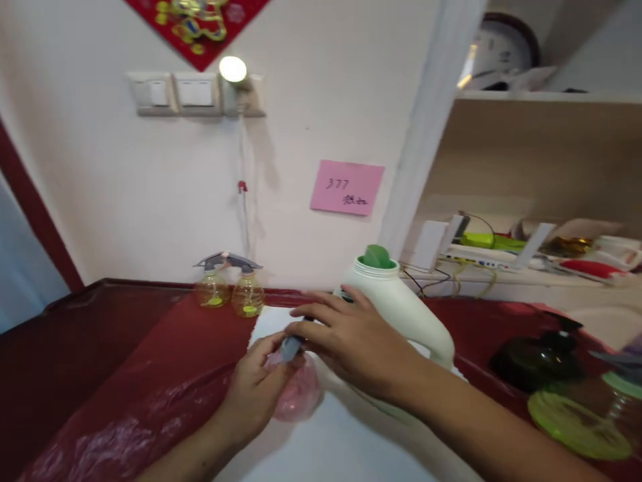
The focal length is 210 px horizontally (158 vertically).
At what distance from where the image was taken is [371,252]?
0.299 m

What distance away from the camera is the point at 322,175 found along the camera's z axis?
0.468 meters

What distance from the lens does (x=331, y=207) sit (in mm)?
498

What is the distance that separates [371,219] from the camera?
1.733ft

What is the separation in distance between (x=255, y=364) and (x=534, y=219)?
4.390 ft

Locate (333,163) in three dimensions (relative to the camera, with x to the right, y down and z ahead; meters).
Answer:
(0.023, -0.217, 0.459)

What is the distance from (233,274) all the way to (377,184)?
1.570 ft

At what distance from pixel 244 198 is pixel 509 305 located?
807 mm

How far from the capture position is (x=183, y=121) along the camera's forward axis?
14.96 inches

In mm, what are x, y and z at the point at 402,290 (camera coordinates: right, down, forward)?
(102, 84, 296)

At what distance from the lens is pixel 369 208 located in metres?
0.511

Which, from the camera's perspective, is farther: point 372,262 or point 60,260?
point 60,260

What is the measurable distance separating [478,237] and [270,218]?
850mm

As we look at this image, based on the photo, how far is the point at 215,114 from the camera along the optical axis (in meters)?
0.376

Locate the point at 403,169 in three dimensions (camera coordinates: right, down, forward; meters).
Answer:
(0.167, -0.197, 0.481)

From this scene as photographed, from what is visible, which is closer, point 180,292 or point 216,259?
point 216,259

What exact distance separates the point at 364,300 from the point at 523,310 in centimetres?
65.9

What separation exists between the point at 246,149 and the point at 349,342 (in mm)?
473

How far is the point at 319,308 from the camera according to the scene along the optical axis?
23.9 cm

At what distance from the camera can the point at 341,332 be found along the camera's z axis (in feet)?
0.672
